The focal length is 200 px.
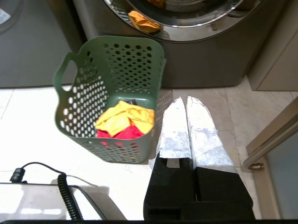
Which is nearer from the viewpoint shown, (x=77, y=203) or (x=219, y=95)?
(x=77, y=203)

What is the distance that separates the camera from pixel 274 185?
0.623 meters

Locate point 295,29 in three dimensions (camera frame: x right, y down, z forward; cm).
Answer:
(51.3, -29.3, 64.9)

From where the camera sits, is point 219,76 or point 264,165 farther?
point 219,76

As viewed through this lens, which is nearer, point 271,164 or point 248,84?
point 271,164

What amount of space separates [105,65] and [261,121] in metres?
0.735

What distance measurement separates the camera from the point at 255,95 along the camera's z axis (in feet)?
3.097

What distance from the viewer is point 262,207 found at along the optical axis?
0.691 meters

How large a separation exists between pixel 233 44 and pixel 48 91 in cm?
86.2

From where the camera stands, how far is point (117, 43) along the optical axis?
0.740 metres

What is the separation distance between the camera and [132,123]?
67.1cm

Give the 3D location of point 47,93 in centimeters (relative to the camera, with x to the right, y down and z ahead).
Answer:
(-47.9, -9.0, 100.0)

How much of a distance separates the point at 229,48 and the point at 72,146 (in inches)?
29.28

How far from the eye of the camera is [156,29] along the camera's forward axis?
26.77 inches

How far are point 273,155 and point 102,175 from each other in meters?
0.626

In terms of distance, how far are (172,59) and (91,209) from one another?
589mm

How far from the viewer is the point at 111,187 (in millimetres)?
765

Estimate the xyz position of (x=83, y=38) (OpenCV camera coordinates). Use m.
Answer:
(-0.262, -0.292, 0.826)

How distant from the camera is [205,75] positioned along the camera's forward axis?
887 millimetres

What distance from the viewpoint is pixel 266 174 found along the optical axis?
670mm

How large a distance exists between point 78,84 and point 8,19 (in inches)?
13.43
